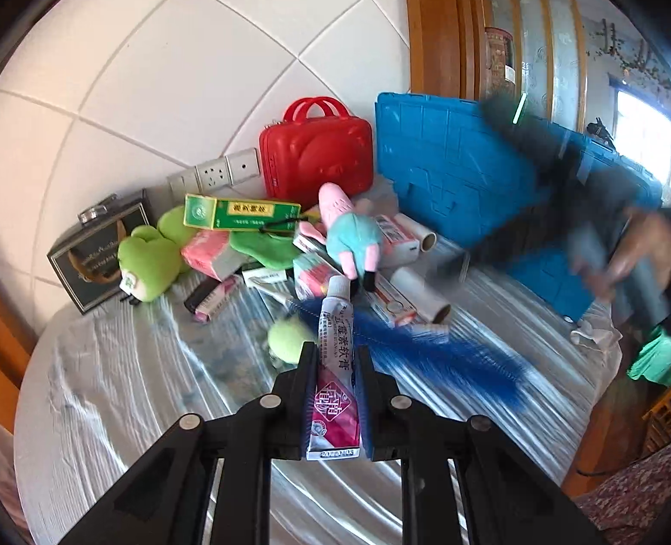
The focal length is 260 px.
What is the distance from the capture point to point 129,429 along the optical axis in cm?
22.6

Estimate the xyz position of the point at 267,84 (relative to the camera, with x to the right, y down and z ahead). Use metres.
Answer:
(-0.177, -0.502, 0.553)

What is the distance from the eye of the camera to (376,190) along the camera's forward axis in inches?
30.50

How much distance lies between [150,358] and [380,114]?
63.9cm

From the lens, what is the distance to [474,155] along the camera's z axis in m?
0.36

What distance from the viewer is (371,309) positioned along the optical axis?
1.280ft

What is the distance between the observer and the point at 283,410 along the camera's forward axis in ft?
0.23

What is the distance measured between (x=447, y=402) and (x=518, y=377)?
0.12 metres

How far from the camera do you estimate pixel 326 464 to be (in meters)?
0.22

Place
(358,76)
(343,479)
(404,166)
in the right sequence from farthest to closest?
1. (358,76)
2. (404,166)
3. (343,479)

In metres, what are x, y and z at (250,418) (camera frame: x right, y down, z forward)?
(-0.024, 0.041, 0.063)

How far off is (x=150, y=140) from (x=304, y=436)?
2.213 ft

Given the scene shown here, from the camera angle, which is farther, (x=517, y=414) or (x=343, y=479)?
(x=517, y=414)

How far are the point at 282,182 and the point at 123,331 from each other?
480 mm

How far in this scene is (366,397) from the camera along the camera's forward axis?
0.255ft

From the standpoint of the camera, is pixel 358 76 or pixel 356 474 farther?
pixel 358 76

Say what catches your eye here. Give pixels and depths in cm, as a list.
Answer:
- green frog-shaped plush (150, 260): 37.4 cm
- pink tissue pack (205, 254): 40.1 cm
- pale blue-grey wrinkled cloth (119, 380): 28.5 cm
- big blue plastic crate (454, 166): 40.0 cm
- small round green plush (289, 337): 30.8 cm
- long green-and-yellow carton (242, 212): 39.8 cm

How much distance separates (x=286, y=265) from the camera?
0.40 metres
